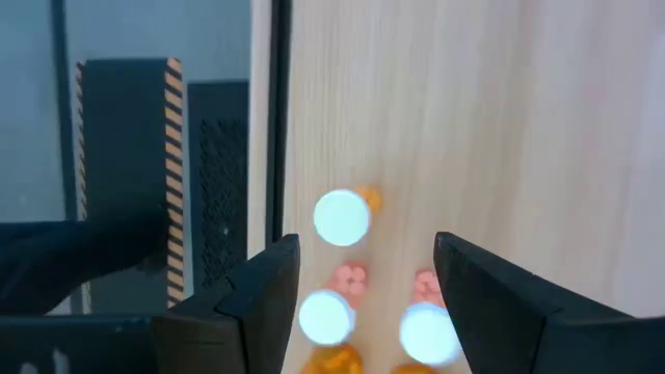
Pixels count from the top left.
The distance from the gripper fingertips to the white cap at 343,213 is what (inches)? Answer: 2.0 in.
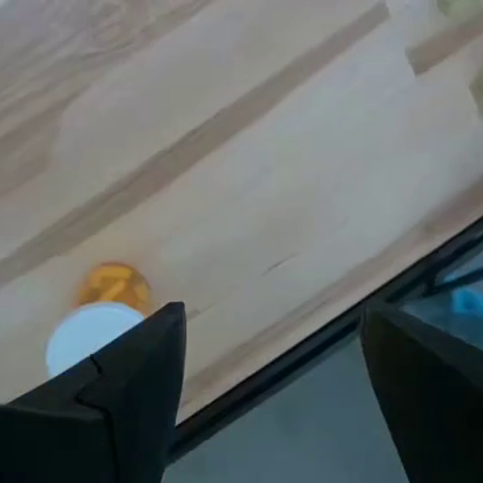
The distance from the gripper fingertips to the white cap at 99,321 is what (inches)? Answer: 3.5 in.
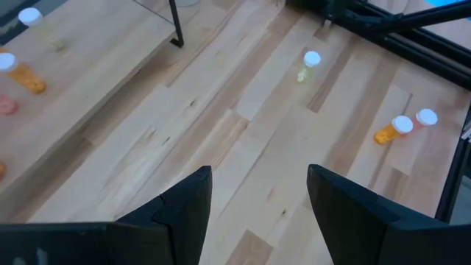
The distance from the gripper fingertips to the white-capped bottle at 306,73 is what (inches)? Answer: 15.0 in.
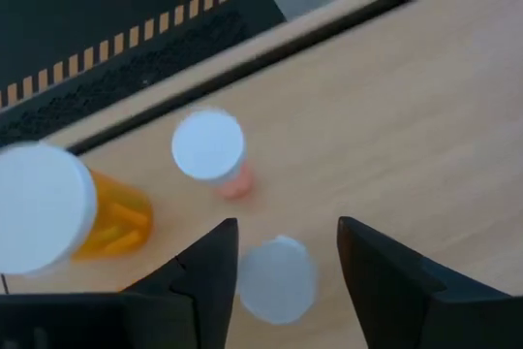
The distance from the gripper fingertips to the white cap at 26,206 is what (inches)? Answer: 3.4 in.
